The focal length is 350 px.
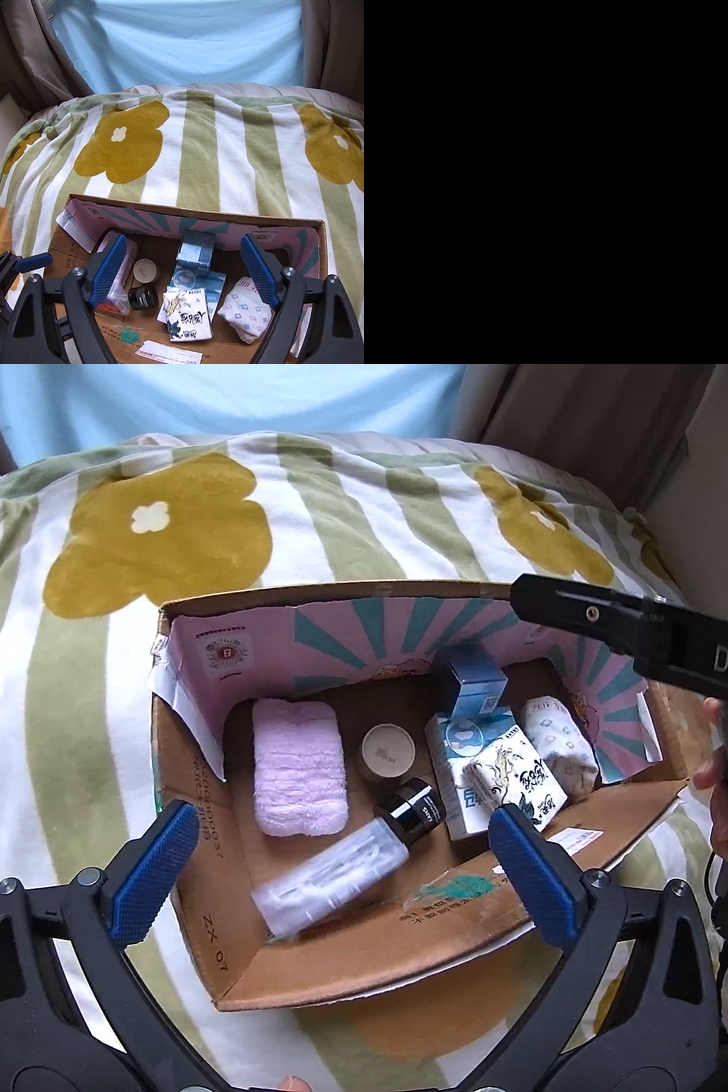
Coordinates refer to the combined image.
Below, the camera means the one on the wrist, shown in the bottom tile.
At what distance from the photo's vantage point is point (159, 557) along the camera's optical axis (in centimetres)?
25.1

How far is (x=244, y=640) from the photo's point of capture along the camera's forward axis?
6.72 inches

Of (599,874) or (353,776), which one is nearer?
(599,874)

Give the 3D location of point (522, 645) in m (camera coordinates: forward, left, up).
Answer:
(0.254, -0.130, 0.064)

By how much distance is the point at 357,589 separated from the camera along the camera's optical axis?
0.531ft

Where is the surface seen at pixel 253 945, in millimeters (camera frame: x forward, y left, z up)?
(139, 52, -108)

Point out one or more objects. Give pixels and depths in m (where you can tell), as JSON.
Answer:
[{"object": "floss case", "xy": [330, 879]}, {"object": "cardboard box", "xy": [210, 930], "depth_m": 0.107}]

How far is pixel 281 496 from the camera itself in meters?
0.306

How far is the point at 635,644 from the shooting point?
0.073m

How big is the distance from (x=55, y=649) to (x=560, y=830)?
39.3 centimetres

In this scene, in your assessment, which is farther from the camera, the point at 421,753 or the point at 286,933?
the point at 421,753

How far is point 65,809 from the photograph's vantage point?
16.6 cm

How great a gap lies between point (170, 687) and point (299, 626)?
0.239 ft

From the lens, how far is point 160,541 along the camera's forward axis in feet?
0.837

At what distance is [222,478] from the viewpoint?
29.3 centimetres

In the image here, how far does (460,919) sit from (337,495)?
1.379 feet

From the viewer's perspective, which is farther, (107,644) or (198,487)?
(198,487)

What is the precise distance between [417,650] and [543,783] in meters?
0.120
